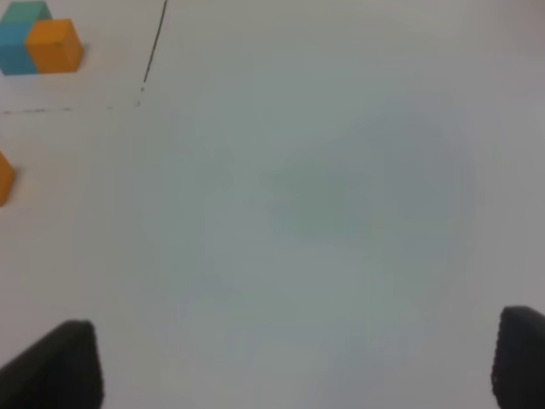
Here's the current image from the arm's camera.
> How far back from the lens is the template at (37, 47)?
0.540 meters
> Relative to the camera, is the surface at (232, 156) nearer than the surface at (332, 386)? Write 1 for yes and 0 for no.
0
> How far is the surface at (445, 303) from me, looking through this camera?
0.387 meters
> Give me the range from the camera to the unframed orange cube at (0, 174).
0.451 meters
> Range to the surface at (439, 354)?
0.363 meters
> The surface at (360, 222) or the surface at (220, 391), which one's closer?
The surface at (220, 391)
